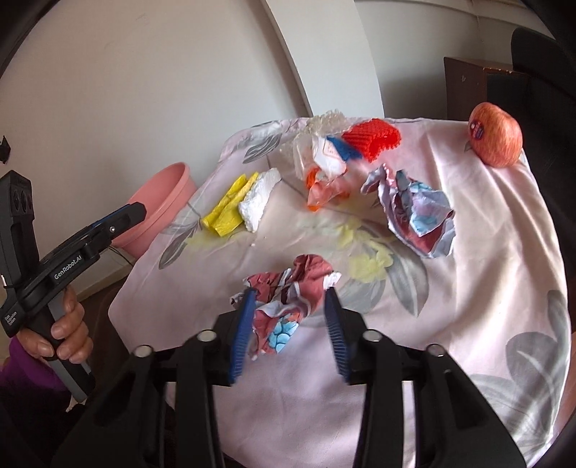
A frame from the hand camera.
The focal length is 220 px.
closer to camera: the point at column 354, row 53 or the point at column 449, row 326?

the point at column 449, row 326

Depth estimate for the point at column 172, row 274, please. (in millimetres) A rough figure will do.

248 millimeters

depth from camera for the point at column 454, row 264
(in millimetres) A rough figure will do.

142 millimeters

